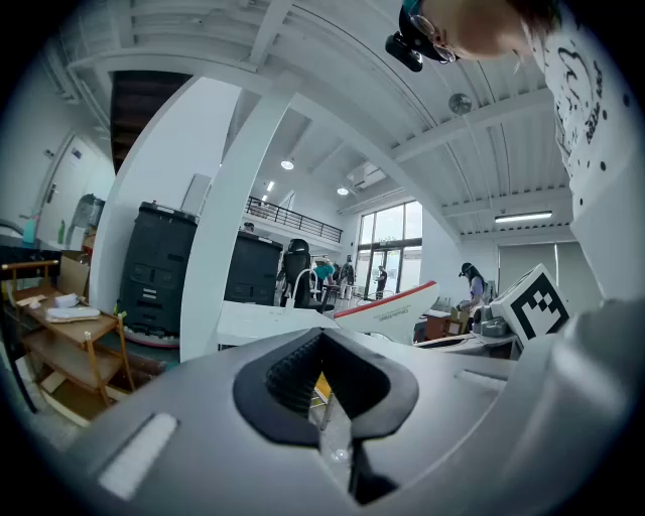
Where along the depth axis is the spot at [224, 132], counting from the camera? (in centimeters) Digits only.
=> 214.6
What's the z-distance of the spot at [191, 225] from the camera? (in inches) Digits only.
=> 35.5
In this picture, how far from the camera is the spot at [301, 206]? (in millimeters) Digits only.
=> 6606
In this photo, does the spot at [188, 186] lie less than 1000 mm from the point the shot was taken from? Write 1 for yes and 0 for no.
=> 0
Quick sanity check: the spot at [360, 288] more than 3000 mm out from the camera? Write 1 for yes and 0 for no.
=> 1
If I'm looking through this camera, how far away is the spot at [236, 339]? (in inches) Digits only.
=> 19.8
